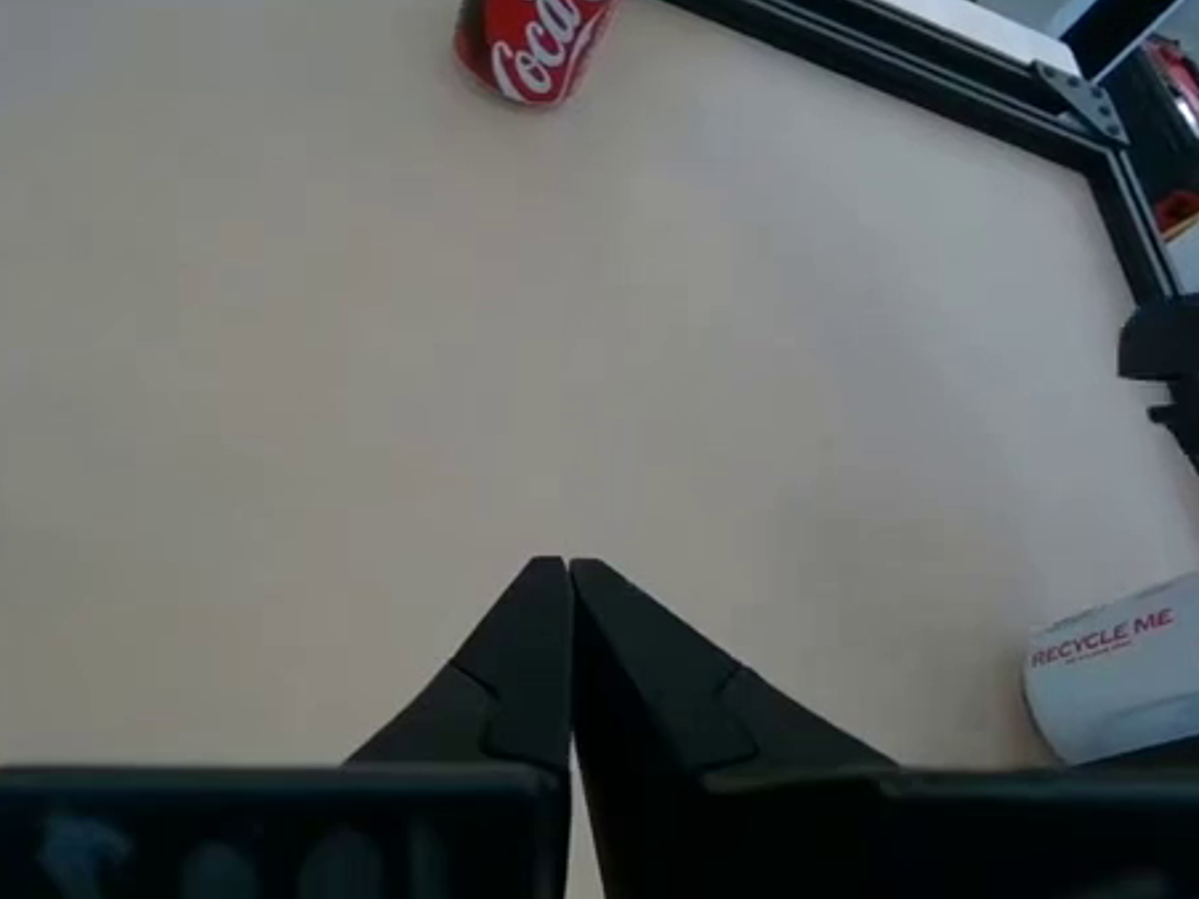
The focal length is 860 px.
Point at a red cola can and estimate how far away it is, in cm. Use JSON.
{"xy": [519, 59], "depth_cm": 38.3}
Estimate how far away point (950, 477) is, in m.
0.375
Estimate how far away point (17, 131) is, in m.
0.308
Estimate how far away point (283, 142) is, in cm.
34.7
